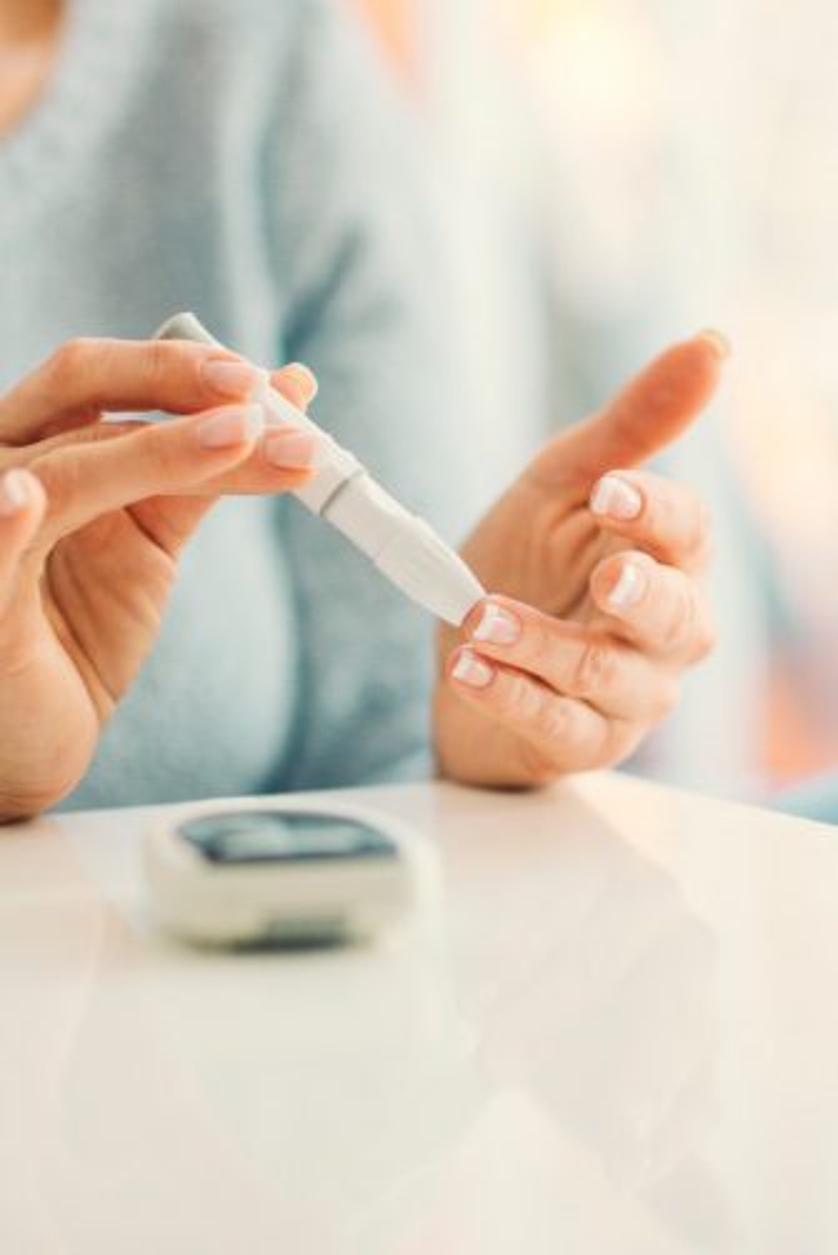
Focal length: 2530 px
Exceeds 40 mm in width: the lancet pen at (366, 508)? No.
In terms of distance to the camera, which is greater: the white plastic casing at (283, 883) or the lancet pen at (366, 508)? It's the lancet pen.
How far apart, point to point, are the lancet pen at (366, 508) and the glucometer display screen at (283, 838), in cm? Estimated: 12.0 cm.
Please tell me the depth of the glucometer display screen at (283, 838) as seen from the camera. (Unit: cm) It's roughly 57.2 cm from the lens.
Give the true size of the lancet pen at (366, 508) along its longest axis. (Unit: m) I make the lancet pen at (366, 508) about 0.109 m.
